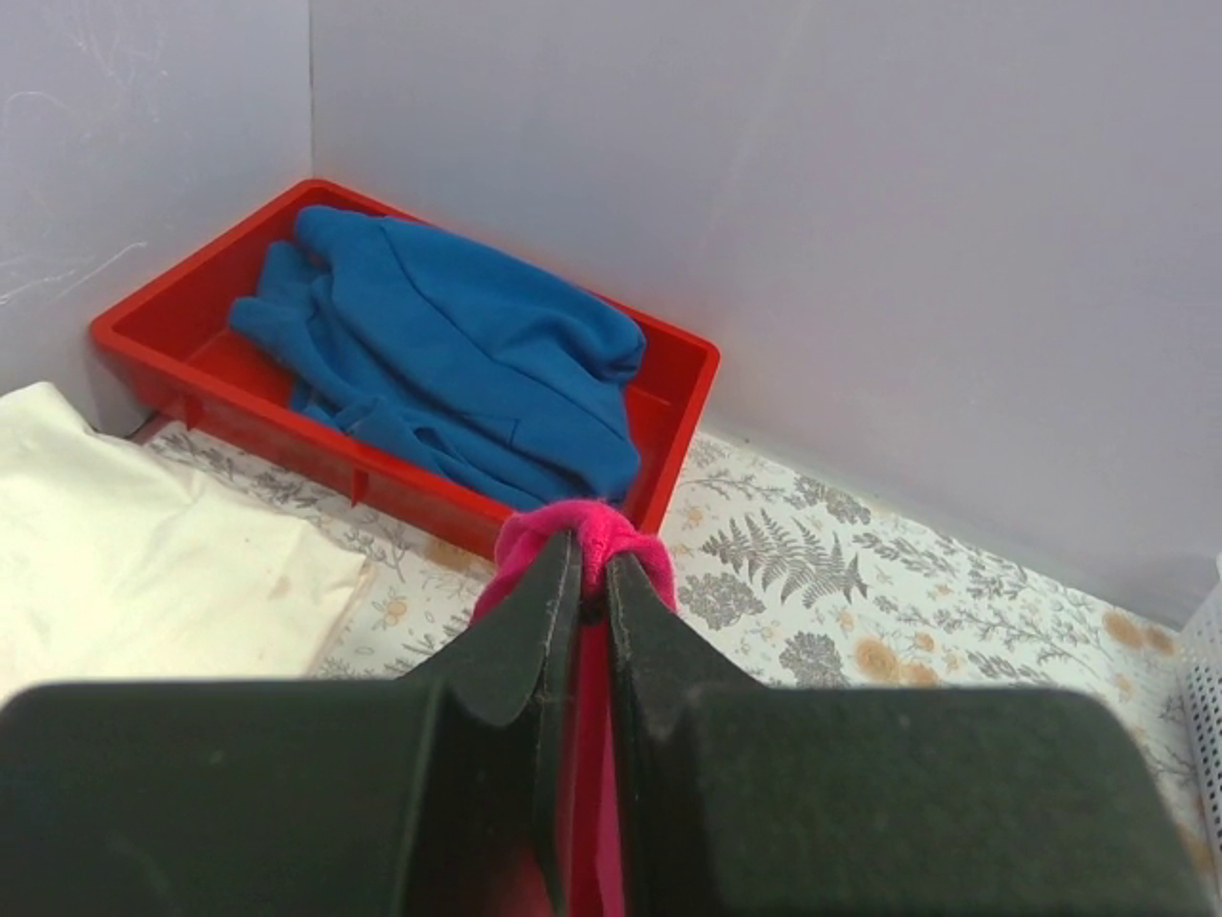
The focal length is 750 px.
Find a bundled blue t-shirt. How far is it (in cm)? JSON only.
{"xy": [430, 344], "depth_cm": 60.0}
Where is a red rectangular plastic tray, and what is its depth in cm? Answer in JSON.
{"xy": [172, 319], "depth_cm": 58.6}
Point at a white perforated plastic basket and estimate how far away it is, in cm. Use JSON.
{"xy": [1203, 635], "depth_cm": 67.2}
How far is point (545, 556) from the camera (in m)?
0.13
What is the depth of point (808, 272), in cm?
63.8
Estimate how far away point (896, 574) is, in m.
0.68
